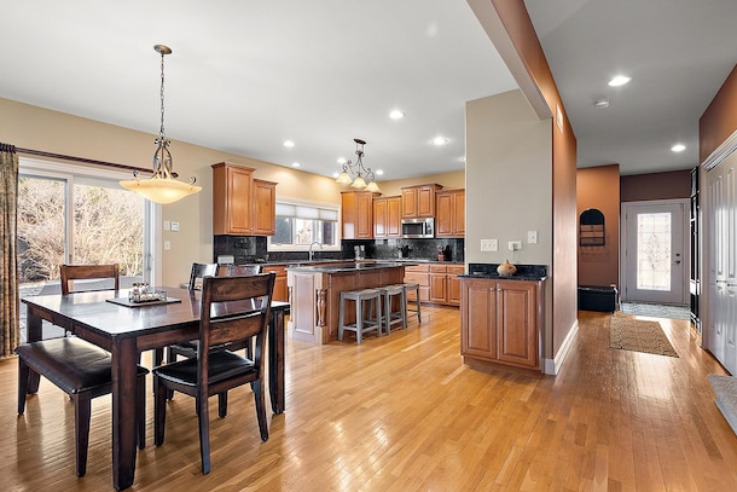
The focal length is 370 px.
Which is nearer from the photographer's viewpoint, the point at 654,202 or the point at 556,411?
the point at 556,411

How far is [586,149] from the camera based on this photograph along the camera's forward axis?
19.0 ft

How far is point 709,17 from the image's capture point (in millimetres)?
2493

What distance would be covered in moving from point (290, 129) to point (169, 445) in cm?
380

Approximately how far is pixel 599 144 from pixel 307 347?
16.9 feet

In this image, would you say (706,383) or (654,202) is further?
(654,202)

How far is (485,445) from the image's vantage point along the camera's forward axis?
210 cm

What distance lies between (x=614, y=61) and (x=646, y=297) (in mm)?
6391

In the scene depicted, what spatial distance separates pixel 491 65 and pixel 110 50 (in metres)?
3.06

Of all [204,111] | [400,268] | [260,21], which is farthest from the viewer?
[400,268]

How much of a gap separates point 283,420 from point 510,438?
1.44 metres

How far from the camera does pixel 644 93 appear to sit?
3703 millimetres

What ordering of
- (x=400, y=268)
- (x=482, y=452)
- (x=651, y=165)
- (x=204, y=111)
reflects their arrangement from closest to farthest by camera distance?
(x=482, y=452), (x=204, y=111), (x=400, y=268), (x=651, y=165)

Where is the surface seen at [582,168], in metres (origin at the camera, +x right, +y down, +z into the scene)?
(4.20, -1.51, 7.10)

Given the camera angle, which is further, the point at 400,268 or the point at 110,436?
the point at 400,268

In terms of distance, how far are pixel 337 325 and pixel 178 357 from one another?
1775 millimetres

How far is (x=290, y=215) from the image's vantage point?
23.4ft

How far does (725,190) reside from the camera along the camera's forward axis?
340cm

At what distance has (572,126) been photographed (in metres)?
4.67

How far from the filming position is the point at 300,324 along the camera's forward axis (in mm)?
4521

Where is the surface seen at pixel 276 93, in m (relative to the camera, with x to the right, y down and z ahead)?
(-0.93, -1.53, 3.70)

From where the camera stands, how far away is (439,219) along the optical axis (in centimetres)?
718

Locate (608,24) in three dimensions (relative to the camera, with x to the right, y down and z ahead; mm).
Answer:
(1705, -1571, 2584)
